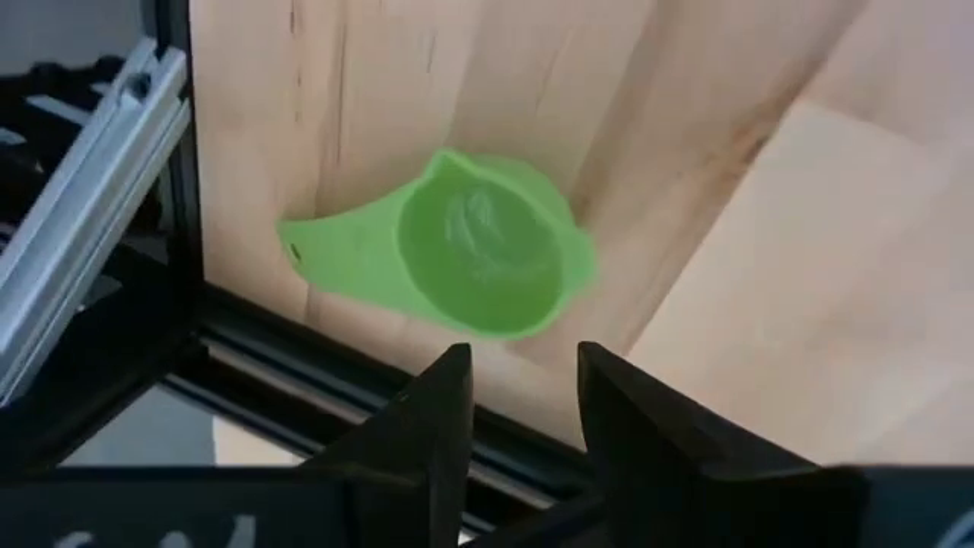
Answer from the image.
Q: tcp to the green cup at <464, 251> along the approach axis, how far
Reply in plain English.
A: 0.062 m.
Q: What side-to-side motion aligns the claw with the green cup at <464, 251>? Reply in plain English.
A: Close to 0.017 m to the left.
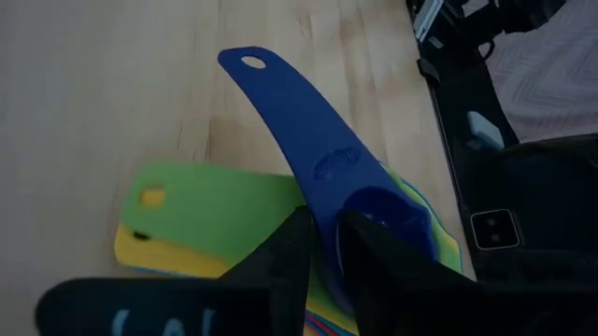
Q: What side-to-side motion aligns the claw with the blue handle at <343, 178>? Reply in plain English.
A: Close to 0.005 m to the right.
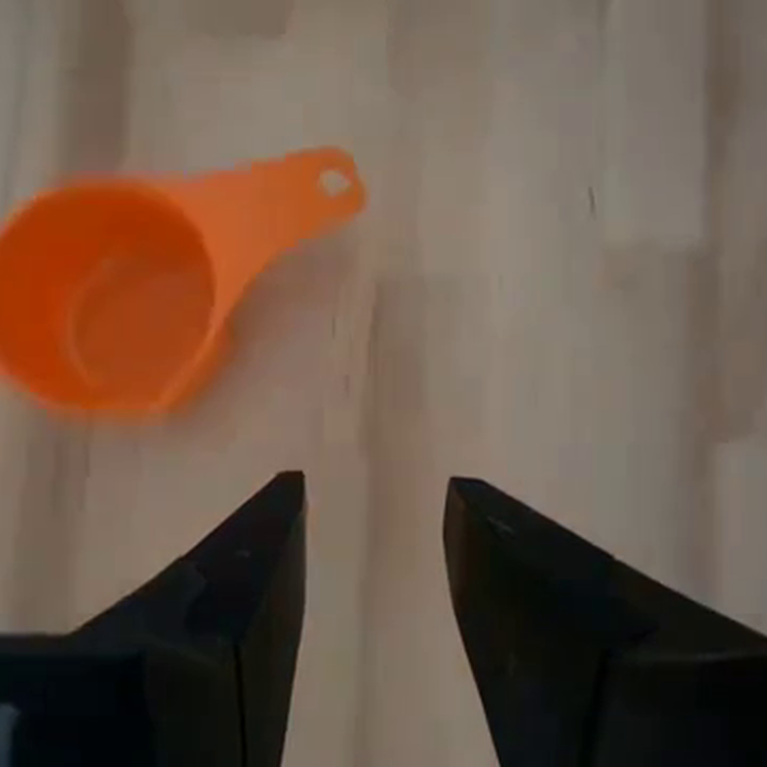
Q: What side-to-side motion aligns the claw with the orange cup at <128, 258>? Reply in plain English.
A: Close to 0.090 m to the left.
